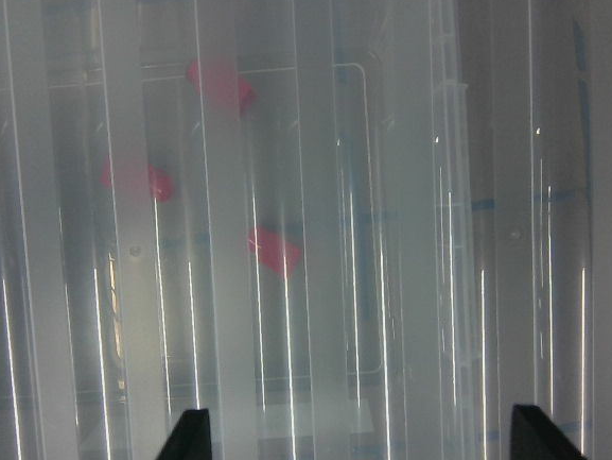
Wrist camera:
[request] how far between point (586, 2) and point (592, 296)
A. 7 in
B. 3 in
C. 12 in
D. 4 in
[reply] A.
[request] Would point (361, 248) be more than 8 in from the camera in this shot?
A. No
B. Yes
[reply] B.
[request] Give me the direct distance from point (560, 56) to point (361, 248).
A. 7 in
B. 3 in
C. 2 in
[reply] A.
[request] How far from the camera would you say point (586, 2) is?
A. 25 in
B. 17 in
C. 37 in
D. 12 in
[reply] D.
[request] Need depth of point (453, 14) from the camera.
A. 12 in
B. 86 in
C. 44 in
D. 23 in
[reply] A.
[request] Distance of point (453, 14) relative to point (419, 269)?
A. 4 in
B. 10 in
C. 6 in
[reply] C.
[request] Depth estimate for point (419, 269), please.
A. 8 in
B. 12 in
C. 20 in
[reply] B.
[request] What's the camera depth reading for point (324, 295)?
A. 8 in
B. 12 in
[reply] B.
